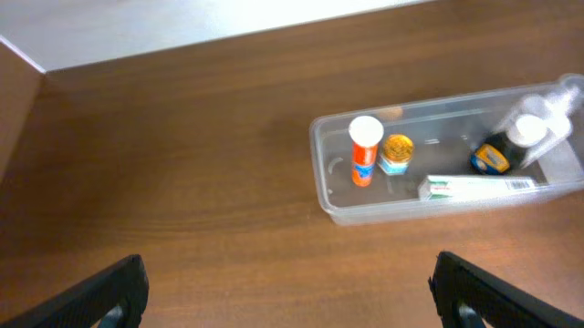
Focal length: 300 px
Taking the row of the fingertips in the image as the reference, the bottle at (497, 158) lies above it.
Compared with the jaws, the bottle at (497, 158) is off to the right.
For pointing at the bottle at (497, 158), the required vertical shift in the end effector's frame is down.
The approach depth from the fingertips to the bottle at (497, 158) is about 11 in.
